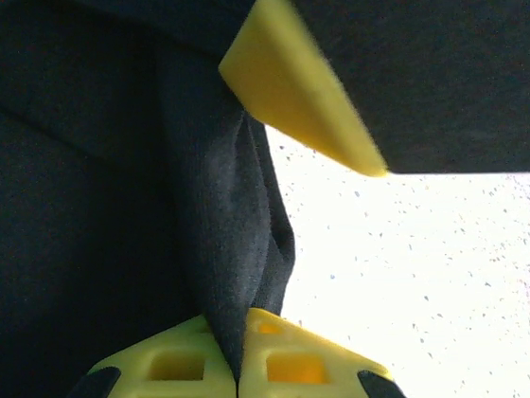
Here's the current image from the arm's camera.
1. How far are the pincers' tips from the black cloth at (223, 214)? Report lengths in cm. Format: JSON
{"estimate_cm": 3.2}
